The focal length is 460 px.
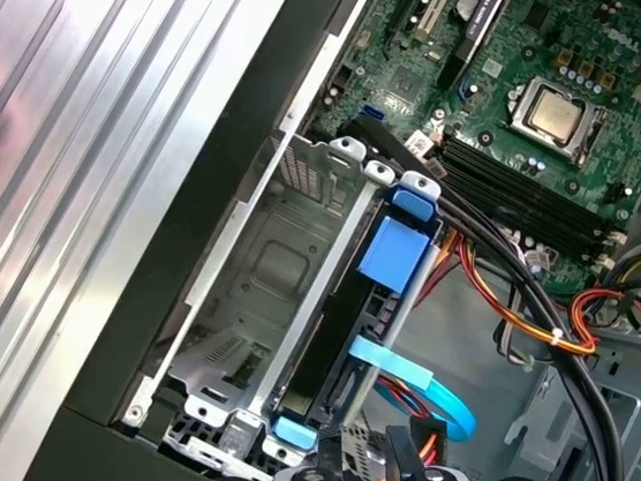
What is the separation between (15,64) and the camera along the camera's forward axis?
1.163 feet

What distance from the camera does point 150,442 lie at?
0.170 metres

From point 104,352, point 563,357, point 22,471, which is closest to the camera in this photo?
point 104,352

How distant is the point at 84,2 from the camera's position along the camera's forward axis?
0.358 metres

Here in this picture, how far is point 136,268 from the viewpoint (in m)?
0.170

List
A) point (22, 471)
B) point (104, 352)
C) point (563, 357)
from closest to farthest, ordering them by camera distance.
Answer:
point (104, 352), point (563, 357), point (22, 471)

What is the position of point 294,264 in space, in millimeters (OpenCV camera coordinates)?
(-19, 18, 341)

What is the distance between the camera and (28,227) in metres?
0.345

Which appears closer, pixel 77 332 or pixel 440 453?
pixel 440 453

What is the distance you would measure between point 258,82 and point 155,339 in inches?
4.09

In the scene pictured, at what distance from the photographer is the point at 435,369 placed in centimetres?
34.0

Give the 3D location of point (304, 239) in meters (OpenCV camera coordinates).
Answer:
(-0.011, -0.001, 0.343)

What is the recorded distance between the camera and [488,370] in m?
0.341

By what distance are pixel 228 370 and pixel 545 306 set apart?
183 mm

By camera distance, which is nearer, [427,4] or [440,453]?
[440,453]

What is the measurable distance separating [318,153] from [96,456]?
148 millimetres

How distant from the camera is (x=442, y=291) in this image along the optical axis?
0.345 meters

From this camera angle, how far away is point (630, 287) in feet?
1.031

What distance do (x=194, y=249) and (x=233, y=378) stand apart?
0.092 metres

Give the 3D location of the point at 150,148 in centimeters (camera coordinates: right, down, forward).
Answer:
(-12.8, -7.0, 35.1)

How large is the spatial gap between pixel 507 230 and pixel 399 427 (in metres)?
0.212

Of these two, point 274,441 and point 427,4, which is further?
point 427,4
